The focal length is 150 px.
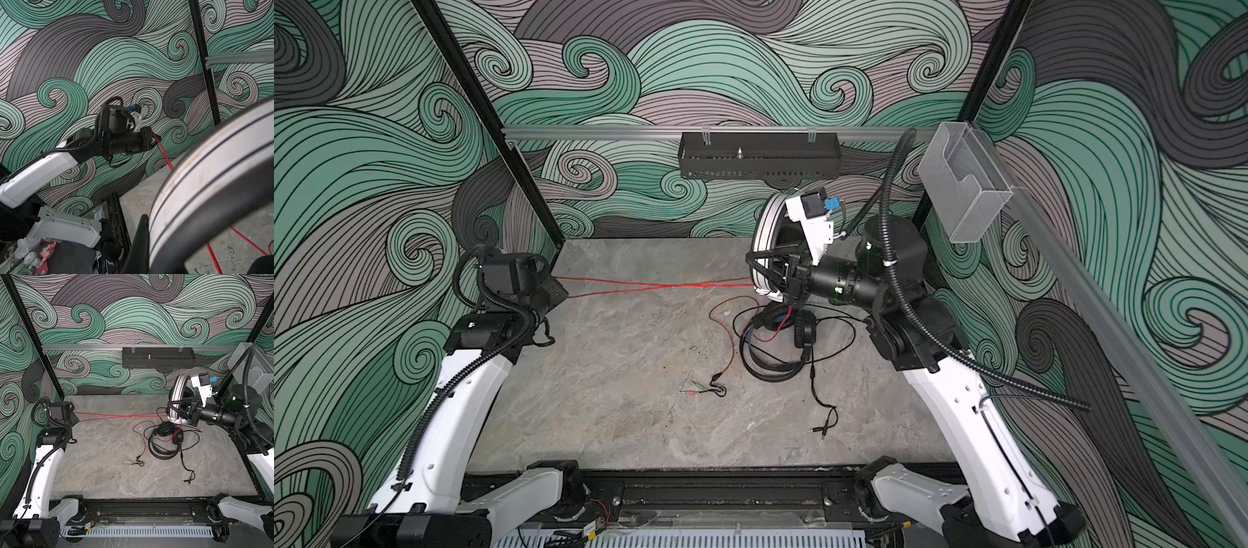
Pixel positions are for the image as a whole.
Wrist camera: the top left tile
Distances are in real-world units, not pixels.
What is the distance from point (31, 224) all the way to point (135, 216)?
1.320 ft

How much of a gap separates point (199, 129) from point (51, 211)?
81.1 centimetres

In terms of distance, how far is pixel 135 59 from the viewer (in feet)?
2.270

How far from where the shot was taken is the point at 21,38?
572 mm

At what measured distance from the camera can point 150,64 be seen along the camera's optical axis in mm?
716

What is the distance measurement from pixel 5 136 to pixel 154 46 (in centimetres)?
70.2

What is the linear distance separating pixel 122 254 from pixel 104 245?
4.94 inches

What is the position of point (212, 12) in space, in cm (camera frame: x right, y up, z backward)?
(32.1, 49.2, -61.1)

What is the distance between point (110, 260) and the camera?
55.6cm

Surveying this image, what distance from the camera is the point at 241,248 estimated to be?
17.15 inches

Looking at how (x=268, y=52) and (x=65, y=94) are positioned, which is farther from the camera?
(x=65, y=94)

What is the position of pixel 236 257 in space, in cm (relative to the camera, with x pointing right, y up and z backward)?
(29.3, -33.2, -42.8)

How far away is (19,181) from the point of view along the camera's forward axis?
0.389m

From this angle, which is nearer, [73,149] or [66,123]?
[73,149]

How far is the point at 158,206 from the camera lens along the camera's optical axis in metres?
0.071

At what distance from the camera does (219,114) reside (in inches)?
35.13

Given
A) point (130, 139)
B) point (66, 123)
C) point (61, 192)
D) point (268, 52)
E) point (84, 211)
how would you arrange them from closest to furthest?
point (130, 139)
point (268, 52)
point (66, 123)
point (61, 192)
point (84, 211)
